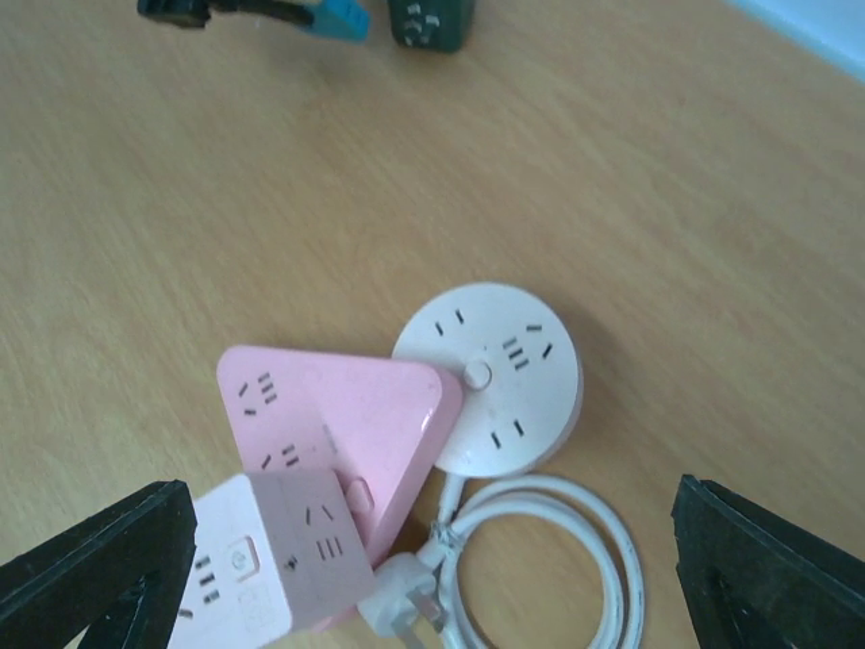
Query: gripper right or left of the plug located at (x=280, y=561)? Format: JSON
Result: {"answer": "right"}
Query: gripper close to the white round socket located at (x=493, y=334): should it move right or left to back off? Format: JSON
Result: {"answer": "left"}
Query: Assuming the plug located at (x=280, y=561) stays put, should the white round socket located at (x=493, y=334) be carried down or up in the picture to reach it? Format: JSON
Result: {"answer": "down"}
